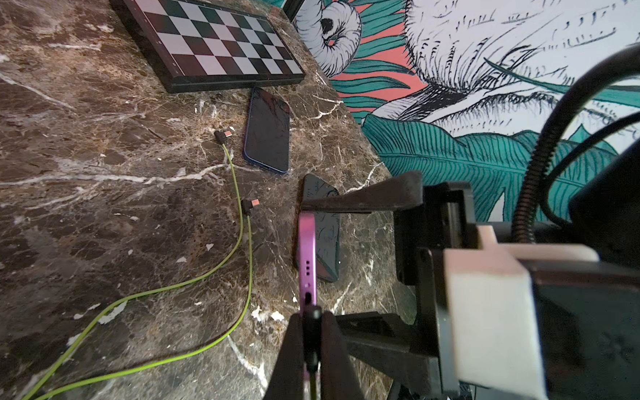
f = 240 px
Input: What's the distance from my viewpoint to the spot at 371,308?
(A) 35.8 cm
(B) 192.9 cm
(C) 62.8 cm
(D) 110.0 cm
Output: A
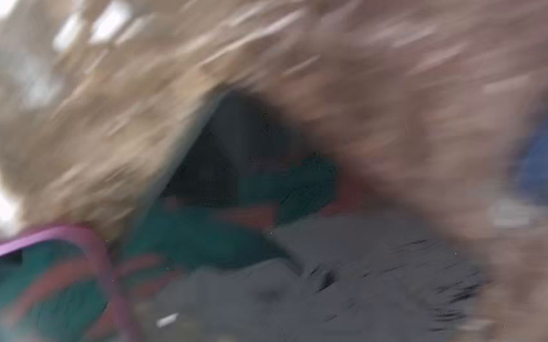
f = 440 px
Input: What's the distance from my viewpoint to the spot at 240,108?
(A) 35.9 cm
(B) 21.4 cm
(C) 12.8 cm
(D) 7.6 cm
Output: C
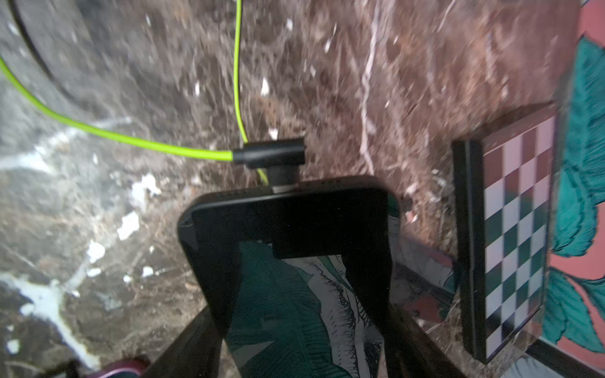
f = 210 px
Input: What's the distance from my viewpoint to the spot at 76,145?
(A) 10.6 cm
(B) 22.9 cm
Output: A
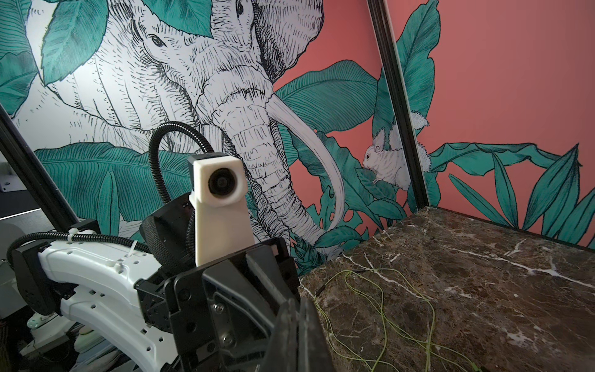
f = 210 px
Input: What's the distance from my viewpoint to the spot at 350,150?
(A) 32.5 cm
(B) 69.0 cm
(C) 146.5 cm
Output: B
